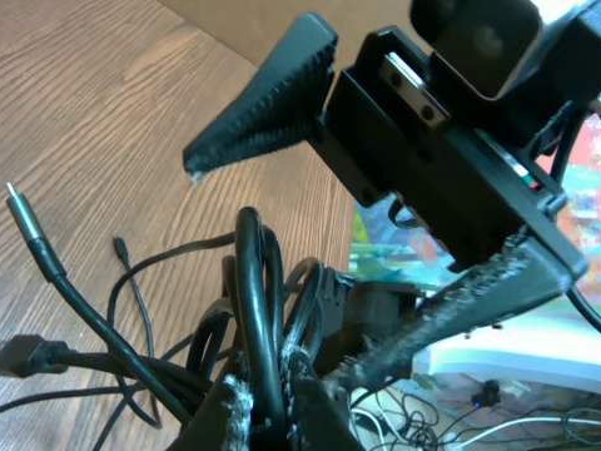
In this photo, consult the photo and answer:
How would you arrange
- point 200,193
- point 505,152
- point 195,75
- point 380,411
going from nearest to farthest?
point 505,152
point 200,193
point 195,75
point 380,411

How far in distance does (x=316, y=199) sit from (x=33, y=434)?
0.486 metres

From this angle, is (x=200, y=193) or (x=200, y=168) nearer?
(x=200, y=168)

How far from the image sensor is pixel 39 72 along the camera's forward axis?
0.513 metres

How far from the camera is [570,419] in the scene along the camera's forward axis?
3.540 feet

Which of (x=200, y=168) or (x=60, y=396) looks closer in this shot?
(x=200, y=168)

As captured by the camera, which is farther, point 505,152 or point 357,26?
point 357,26

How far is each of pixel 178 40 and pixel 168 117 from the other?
212 millimetres

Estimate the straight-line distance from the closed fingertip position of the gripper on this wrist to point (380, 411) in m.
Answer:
1.631

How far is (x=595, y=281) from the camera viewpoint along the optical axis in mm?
1056

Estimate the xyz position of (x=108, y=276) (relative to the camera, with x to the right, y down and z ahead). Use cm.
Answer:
(-20.2, 5.3, 41.6)

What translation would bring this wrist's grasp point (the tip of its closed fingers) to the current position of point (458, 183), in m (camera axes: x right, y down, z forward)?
(0.067, -0.050, 0.064)

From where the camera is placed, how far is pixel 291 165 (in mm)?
693

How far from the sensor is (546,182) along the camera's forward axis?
0.500ft

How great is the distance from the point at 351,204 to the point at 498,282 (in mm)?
591

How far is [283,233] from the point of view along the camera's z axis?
0.593m

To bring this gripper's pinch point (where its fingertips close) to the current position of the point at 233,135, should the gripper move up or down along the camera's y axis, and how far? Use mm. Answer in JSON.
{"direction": "up", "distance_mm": 70}

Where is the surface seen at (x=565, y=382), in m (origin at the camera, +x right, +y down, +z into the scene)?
(0.211, 0.126, 0.334)

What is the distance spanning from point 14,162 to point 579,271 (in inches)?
19.91

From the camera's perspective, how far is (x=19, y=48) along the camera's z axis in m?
0.516

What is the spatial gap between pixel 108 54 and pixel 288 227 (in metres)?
0.380

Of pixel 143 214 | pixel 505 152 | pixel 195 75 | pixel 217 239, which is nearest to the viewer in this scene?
pixel 505 152

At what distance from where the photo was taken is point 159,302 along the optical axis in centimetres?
43.2

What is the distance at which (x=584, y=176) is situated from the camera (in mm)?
873

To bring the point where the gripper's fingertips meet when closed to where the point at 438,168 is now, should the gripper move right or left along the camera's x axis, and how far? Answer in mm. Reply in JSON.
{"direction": "right", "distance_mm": 61}

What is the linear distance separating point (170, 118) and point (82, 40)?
0.580 ft

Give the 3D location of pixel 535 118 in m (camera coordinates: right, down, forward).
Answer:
(0.083, -0.038, 0.148)
